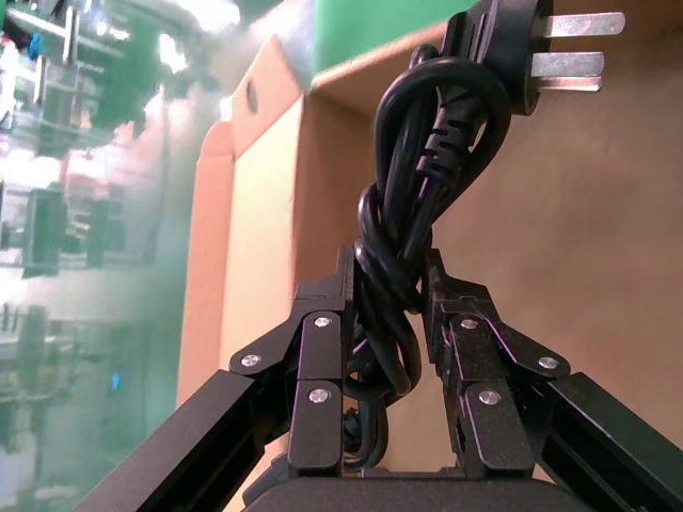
[request] If I'm looking through this camera, how far away is point x=347, y=222 in centimetres? No need to be exact.
[reply] 28cm.
[request] need distance point x=656, y=335 to point x=347, y=222
Use centimetres. No need to be exact.
[reply] 17cm.
[request] Distance from point x=558, y=82 to point x=513, y=315 in centimetres? No need to be exact.
[reply] 11cm.
[request] Which is more close to camera, point x=572, y=394 or point x=244, y=227?
[reply] Point x=572, y=394.
[request] From where this photo was taken, how far away is point x=656, y=335 in centimetres? No need to be exact.
[reply] 17cm.
[request] What's the distance to point x=513, y=315 from the camera position in centimetres? No need to be exact.
[reply] 21cm.
